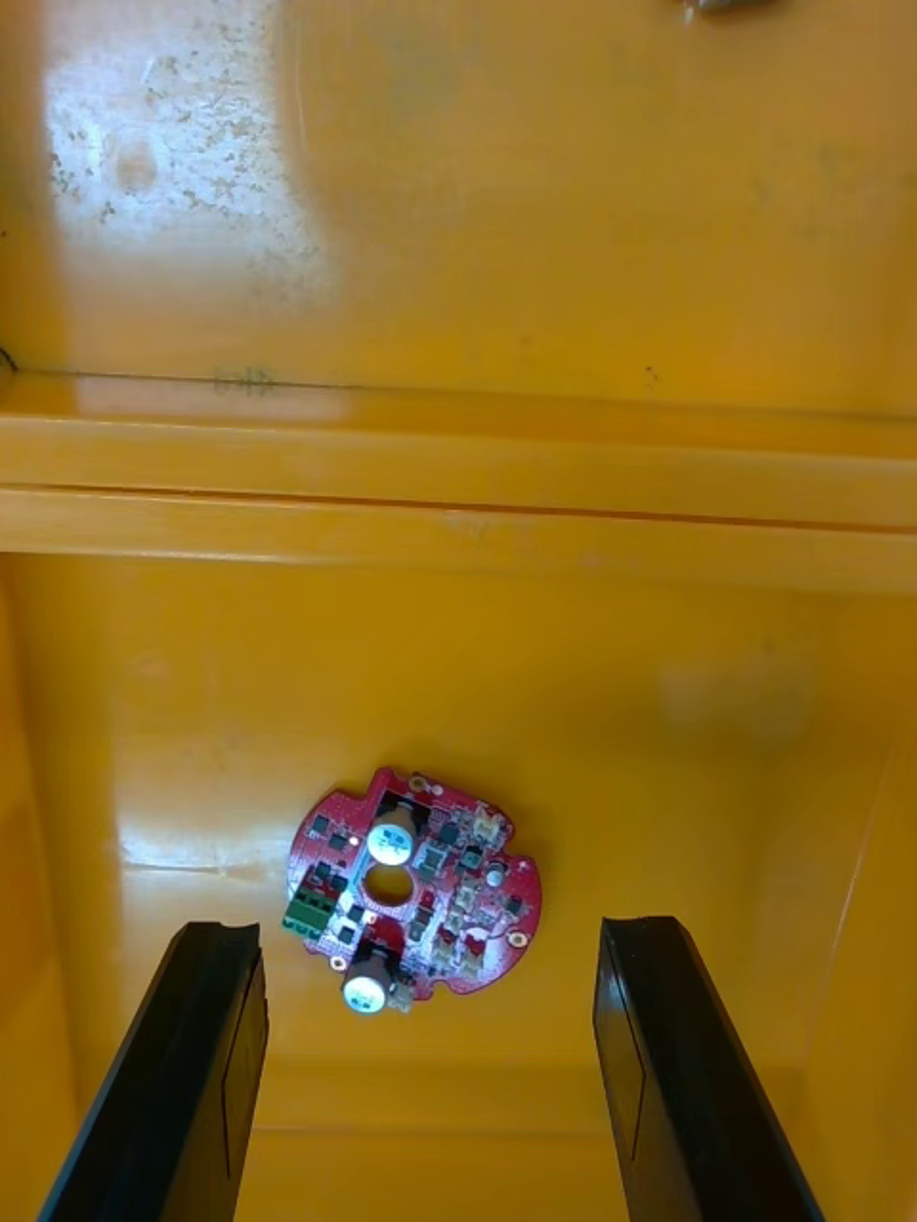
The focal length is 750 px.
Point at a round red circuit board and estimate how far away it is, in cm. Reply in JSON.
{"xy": [409, 915], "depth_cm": 26.9}
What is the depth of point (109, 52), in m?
0.193
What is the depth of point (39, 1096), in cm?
28.7
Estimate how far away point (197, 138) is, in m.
0.200
